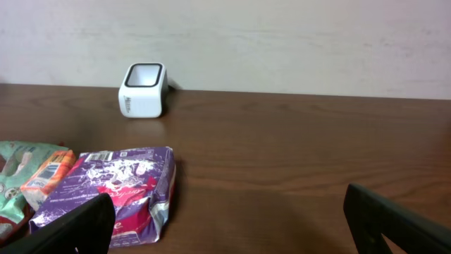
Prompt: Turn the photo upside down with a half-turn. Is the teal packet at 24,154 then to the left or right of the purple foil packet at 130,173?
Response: right

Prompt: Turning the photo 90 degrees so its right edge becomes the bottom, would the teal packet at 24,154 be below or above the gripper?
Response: above

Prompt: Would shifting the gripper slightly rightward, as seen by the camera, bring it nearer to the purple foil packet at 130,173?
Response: no

